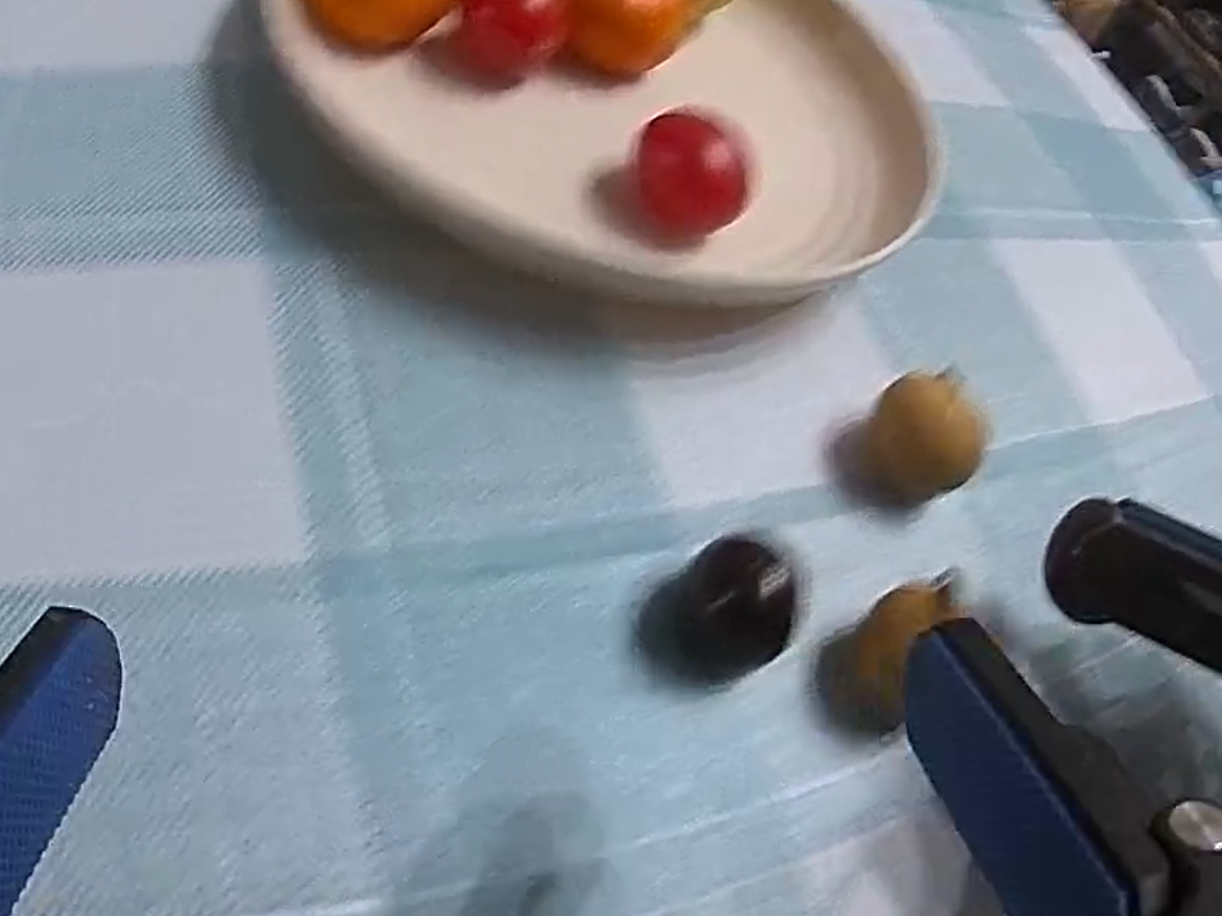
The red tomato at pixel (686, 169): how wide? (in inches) 1.1
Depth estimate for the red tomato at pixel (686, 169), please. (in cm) 22.0
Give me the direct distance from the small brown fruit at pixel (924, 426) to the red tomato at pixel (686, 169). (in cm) 8.1
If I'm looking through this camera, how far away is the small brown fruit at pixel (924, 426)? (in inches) 7.6
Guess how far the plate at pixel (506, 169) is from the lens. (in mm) 236
